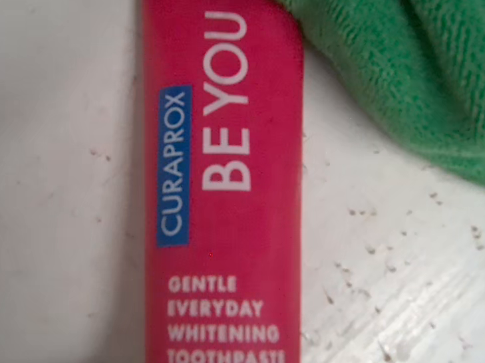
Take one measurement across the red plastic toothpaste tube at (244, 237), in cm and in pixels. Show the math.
Actual size ≈ 3.1 cm
Edge pixels: (147, 238), (299, 237)
Size in pixels = √((299 − 147)² + (238 − 237)²) = 152 px
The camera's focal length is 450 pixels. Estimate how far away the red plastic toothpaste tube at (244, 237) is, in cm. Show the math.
Depth = focal length × actual size / size in pixels = 450 × 3.1 / 152 = 9.2 cm
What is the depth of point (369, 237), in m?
0.107
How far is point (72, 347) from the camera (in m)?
0.098
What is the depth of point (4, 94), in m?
0.105
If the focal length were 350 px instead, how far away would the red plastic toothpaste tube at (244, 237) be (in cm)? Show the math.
Depth = focal length × actual size / size in pixels = 350 × 3.1 / 152 = 7.1 cm
